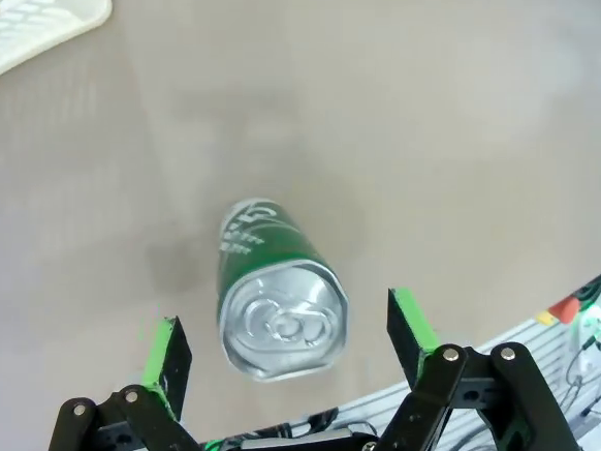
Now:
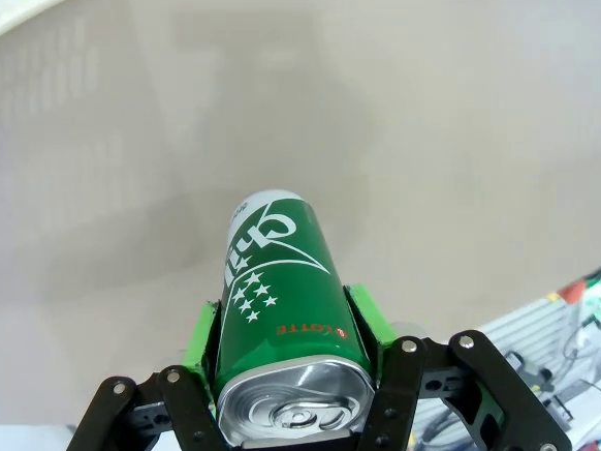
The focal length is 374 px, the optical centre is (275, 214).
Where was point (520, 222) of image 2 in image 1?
[502, 239]
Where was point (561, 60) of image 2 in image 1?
[525, 78]
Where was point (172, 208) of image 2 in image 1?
[165, 231]
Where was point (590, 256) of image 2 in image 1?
[579, 269]
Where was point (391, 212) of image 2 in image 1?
[372, 232]
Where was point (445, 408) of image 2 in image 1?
[449, 446]
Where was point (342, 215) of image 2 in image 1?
[325, 236]
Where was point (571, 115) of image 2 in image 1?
[541, 130]
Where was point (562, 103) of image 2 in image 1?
[531, 120]
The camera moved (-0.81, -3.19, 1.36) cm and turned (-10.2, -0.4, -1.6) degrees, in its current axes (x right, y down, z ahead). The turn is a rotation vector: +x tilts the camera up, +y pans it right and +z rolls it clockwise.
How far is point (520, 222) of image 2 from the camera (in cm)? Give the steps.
In image 1: (502, 239)
Lens distortion: too large to triangulate
Estimated depth ≈ 28.1 cm
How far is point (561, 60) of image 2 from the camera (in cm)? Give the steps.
In image 1: (525, 78)
Lens distortion: too large to triangulate
Estimated depth ≈ 22.5 cm
